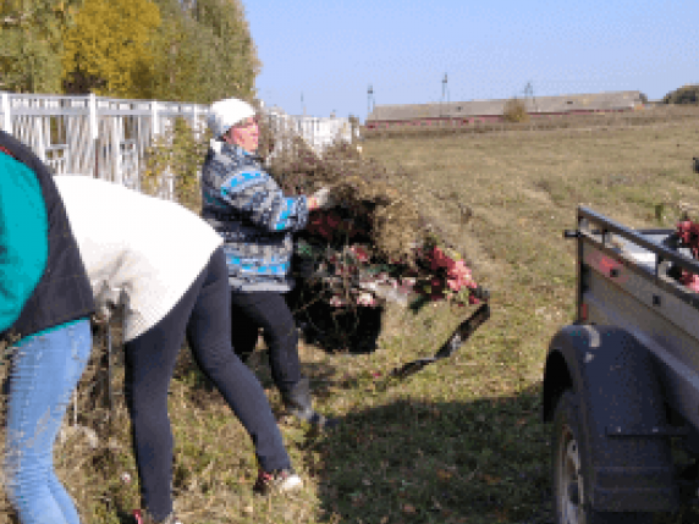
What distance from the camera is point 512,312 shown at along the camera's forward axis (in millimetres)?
8408

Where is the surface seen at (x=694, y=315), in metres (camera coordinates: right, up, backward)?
(1.15, -0.18, -3.18)

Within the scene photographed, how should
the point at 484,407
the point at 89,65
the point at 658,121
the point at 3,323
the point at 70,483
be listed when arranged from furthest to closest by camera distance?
1. the point at 658,121
2. the point at 89,65
3. the point at 484,407
4. the point at 70,483
5. the point at 3,323

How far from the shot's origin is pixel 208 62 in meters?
45.2

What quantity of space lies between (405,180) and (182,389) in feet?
7.10

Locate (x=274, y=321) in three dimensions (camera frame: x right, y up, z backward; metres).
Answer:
(-0.40, -0.32, -5.13)

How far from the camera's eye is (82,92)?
42.9m

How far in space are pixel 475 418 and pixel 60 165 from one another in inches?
254

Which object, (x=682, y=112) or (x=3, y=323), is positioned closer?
(x=3, y=323)

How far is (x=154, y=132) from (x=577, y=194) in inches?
380

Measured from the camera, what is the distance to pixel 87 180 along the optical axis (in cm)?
367

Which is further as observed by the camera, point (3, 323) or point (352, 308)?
point (352, 308)

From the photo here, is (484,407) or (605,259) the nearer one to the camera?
(605,259)

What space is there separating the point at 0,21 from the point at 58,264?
78.1ft

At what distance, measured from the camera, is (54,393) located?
3158 millimetres

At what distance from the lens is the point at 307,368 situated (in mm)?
6732

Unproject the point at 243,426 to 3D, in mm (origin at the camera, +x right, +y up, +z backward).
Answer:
(-514, -799, -4649)

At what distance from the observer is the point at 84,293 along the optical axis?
318cm

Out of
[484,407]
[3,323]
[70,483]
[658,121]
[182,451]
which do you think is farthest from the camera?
[658,121]

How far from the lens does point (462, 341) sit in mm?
5852

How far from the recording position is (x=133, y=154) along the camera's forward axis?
12250 mm

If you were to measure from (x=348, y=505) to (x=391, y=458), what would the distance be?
0.65 m

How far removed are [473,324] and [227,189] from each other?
1.86 metres
